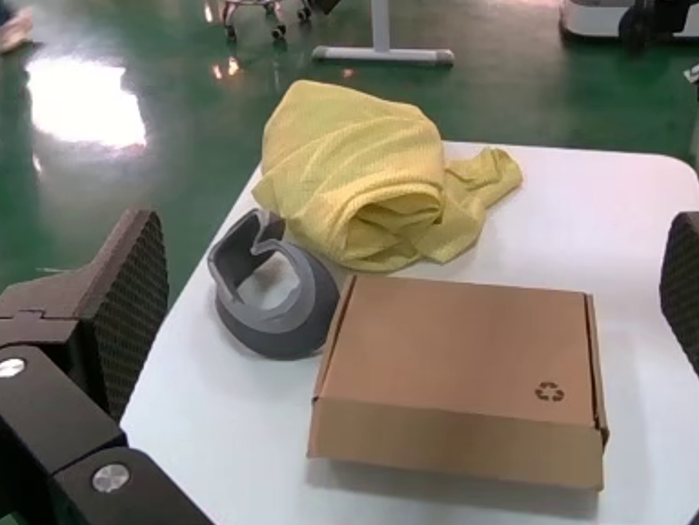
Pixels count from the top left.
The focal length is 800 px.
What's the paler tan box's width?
0.232 m.
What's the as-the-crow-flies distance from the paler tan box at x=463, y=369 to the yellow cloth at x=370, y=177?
0.321 m.
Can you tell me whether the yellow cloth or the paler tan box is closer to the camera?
The paler tan box.
